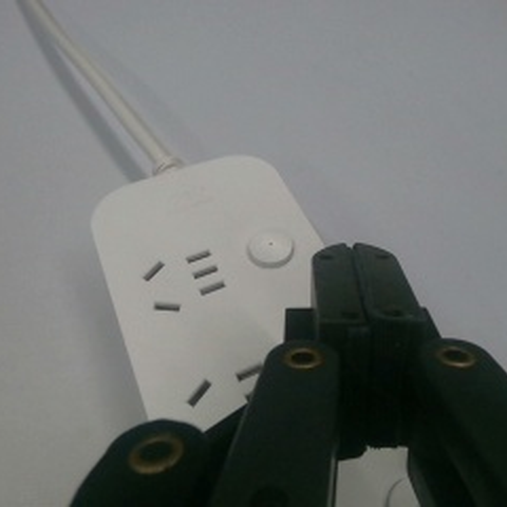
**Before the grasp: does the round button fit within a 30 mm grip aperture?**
yes

